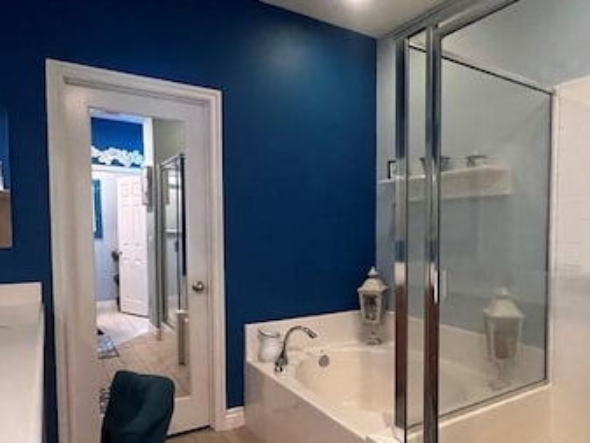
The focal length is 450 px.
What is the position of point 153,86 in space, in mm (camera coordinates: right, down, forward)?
(-721, -718, 2740)

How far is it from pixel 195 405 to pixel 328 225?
4.66ft

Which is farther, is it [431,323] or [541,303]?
[541,303]

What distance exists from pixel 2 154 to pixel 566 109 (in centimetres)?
276

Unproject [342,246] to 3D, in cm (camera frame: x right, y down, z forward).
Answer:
(37, 18, 325)

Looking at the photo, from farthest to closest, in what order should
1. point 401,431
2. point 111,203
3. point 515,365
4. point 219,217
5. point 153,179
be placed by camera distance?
1. point 111,203
2. point 153,179
3. point 219,217
4. point 515,365
5. point 401,431

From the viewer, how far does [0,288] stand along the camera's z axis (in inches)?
96.2

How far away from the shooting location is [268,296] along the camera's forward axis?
3.02 m

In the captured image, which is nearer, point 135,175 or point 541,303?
point 541,303

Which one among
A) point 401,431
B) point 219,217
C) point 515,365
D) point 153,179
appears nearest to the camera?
point 401,431

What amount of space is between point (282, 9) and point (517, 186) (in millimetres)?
1838

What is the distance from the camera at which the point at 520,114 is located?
7.57ft

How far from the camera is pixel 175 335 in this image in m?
3.08

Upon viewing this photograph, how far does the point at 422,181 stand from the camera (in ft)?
6.00

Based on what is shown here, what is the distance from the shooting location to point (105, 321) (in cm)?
297

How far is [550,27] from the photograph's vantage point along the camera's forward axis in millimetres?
2138

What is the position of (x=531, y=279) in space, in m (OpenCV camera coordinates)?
(1.30, 0.32, 2.26)

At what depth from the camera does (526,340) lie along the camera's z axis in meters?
2.24

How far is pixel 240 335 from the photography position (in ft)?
9.64

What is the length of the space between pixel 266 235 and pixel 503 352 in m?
1.61

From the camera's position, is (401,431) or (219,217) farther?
(219,217)

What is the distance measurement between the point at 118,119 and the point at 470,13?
6.78 ft

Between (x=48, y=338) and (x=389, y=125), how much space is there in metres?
2.38
